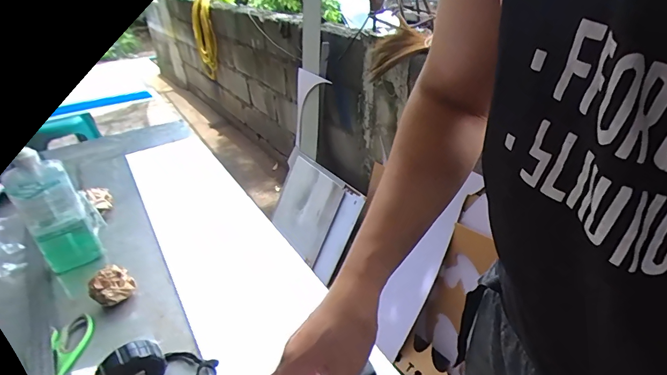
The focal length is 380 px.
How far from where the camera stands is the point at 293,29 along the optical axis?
2.083 metres

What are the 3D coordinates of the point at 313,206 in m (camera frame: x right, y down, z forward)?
(-0.092, 0.090, 1.854)

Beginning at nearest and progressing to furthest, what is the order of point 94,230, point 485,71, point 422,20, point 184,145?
point 485,71 → point 94,230 → point 184,145 → point 422,20

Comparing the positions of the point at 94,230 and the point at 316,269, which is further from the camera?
the point at 316,269

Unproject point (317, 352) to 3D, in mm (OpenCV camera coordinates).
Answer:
(-14, 141, 331)

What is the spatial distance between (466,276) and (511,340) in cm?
89.5

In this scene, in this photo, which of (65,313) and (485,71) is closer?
(485,71)

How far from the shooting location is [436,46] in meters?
0.379

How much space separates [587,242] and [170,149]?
3.957 ft

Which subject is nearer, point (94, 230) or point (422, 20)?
point (94, 230)

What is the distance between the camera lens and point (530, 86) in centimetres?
24.3

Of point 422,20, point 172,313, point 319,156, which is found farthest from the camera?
point 319,156

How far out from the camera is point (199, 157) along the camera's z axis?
1.196 m

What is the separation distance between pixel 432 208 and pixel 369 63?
1189 millimetres

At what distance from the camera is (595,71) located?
20.5 centimetres

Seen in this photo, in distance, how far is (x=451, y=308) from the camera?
4.494ft

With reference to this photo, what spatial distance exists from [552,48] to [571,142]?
5.9cm

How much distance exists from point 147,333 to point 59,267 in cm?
26.0

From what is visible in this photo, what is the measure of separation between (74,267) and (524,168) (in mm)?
849

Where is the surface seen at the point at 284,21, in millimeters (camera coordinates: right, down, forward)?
(-273, -935, 2136)

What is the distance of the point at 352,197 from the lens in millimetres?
1668

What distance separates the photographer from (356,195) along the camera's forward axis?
5.432ft

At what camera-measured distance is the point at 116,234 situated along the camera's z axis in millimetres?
857
